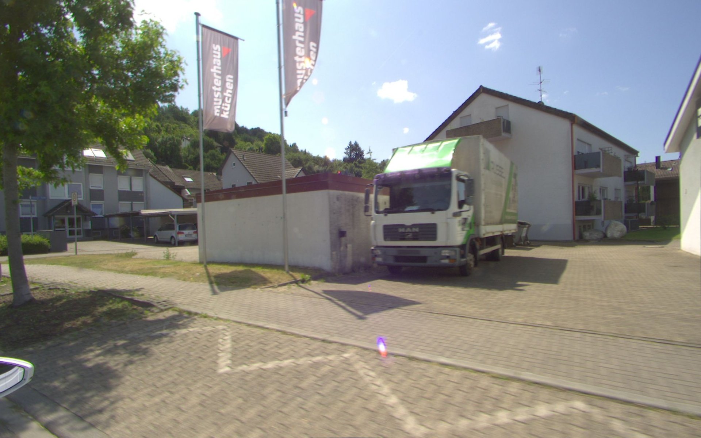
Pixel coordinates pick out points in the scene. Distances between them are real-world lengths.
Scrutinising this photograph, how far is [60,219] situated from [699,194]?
48.4 m

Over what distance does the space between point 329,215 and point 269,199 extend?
2164 millimetres

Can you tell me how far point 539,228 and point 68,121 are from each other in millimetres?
24400

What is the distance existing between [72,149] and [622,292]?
10.3 m

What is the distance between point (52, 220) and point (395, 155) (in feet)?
118

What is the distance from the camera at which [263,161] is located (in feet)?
133

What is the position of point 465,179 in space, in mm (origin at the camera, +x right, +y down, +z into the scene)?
(2788, -1090, 8743)

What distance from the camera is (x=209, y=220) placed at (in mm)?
11867

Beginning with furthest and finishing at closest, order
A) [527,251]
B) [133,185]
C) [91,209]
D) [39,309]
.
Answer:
[133,185] → [91,209] → [527,251] → [39,309]

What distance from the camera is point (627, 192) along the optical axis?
3277cm

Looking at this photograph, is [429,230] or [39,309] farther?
[429,230]

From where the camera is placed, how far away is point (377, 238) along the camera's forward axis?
29.5ft

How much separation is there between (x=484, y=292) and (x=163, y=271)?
8.24 meters

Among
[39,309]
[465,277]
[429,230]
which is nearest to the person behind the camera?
[39,309]

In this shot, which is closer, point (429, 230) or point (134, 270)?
point (429, 230)

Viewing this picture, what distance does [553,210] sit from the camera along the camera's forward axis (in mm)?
22779

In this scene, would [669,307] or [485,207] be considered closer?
[669,307]

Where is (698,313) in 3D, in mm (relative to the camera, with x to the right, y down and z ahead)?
(4941, 1202, 5087)

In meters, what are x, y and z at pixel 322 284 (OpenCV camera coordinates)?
(-0.65, 1.28, 8.11)

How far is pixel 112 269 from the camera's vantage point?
10.4 metres

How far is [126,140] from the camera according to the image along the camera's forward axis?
317 inches

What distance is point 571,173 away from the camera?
22.1 m

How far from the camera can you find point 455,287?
7377 millimetres
